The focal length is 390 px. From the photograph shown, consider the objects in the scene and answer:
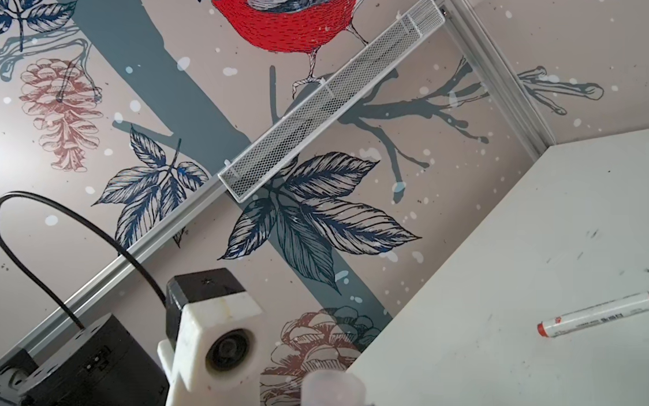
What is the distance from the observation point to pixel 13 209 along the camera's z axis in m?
0.60

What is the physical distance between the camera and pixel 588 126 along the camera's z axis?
70.5cm

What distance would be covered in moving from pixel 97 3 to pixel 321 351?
2.179ft

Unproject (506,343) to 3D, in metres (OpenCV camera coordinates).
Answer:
(0.216, 0.155, 0.455)

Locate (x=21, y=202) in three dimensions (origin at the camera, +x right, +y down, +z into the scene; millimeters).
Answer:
(-463, 0, 603)

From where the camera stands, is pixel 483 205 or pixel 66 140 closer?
pixel 66 140

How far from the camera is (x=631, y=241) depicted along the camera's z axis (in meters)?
0.44

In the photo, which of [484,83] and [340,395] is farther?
[484,83]

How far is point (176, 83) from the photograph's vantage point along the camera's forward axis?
660mm

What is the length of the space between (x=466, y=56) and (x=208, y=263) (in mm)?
623

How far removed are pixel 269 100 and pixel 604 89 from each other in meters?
0.57

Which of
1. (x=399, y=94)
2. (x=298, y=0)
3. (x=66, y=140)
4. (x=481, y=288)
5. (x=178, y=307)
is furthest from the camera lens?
(x=399, y=94)

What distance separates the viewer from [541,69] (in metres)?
0.71

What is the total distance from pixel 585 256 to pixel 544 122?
397 millimetres

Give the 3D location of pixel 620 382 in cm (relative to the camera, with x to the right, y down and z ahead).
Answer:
(25.6, 14.5, 33.1)

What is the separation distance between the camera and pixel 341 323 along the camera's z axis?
0.72 meters

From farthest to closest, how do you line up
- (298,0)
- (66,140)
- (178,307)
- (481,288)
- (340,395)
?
1. (298,0)
2. (66,140)
3. (481,288)
4. (178,307)
5. (340,395)

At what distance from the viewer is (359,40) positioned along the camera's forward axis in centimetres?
73.5

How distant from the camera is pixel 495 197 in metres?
0.80

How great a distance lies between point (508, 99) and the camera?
78.3 centimetres

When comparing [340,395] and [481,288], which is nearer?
[340,395]

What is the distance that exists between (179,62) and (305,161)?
26.3 cm

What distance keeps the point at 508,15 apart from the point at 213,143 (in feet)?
1.86
